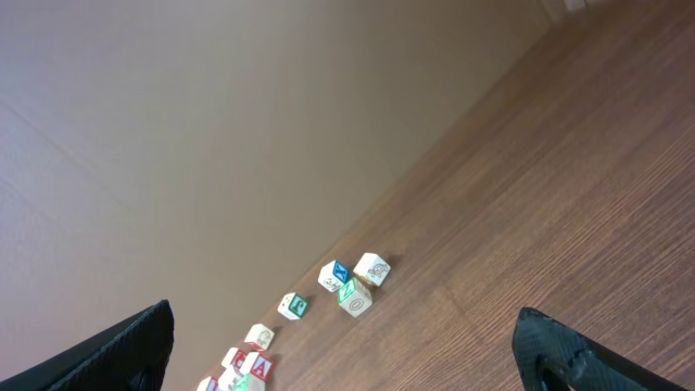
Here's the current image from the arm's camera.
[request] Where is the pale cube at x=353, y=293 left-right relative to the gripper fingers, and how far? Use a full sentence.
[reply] The lateral move that lines the hand up with the pale cube at x=353, y=293 is 0.010 meters to the right.
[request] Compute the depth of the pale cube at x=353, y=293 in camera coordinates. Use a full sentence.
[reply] The pale cube at x=353, y=293 has a depth from the camera of 0.429 meters.
